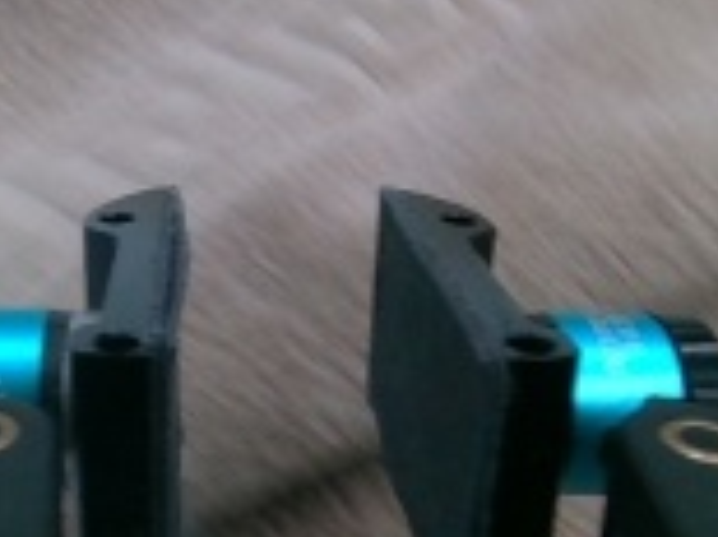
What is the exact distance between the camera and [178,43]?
18.1 cm

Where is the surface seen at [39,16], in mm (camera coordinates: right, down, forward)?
(-59, -47, 178)

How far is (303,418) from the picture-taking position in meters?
0.143

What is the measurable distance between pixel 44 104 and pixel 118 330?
107 mm

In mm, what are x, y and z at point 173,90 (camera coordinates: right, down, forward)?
(-33, -32, 176)

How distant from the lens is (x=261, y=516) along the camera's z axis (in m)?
0.137

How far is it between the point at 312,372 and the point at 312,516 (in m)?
0.021

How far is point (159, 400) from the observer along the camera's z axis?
0.249 feet

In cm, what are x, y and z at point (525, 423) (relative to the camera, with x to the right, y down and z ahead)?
(1.2, 1.2, 8.0)

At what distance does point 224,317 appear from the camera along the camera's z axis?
155mm

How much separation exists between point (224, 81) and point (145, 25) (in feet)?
0.065

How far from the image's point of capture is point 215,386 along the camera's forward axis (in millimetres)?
146

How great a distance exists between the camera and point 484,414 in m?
0.080

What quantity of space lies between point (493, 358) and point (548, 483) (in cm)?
1.1

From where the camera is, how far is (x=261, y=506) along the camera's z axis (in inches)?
5.41

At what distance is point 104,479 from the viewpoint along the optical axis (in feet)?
0.249
